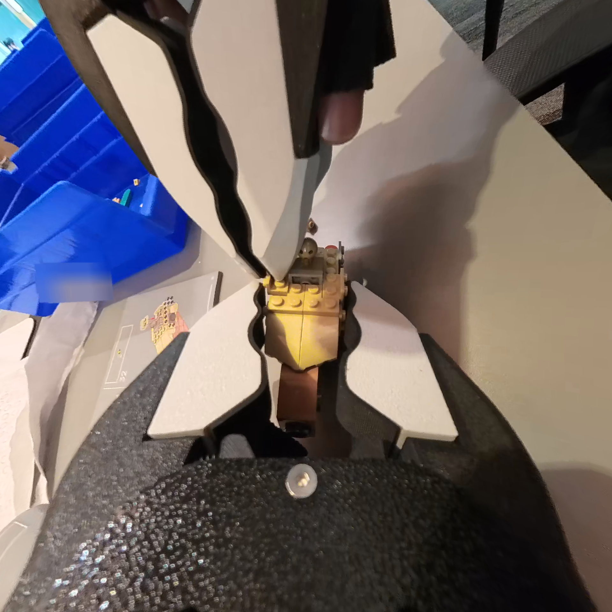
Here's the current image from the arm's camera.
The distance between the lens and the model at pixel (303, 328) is 0.112 m.
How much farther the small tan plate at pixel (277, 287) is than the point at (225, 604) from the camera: 0.083 m.
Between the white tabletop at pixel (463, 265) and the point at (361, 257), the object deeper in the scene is the point at (361, 257).
